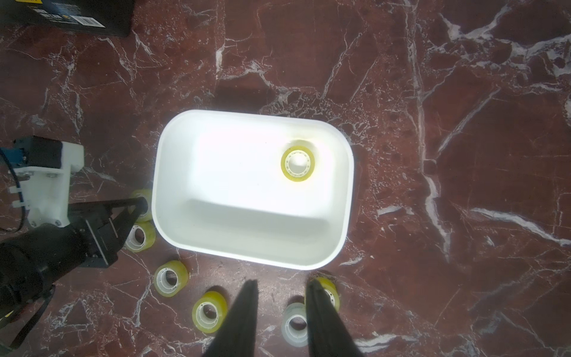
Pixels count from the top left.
What's the left-right and up-down distance between where the gripper is pointing and the yellow roll at (209, 325)? Use a full sentence. To center the yellow roll at (209, 325) on the tool axis, the gripper moves 107 mm left and 230 mm down.
What is the projected distance from the fingertips to the yellow roll at (209, 325) along the approach direction? Use a full sentence. The forward offset of the yellow roll at (209, 325) from the gripper's fingertips along the gripper's axis is 110 mm.
